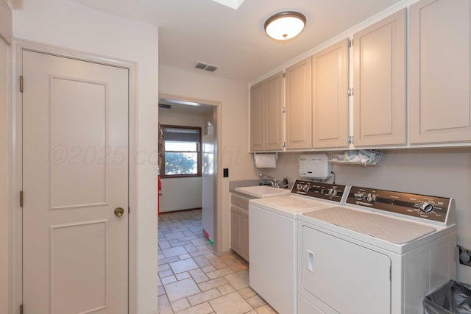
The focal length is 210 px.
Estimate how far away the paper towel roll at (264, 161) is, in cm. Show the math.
Opposite edges: (254, 159), (277, 158)
Real size ≈ 34.3 cm
Apparent size = √((277 − 254)² + (159 − 158)²) = 23 px
Distance = focal length × real size ÷ apparent size = 210 × 34.3 ÷ 23 = 313.2 cm
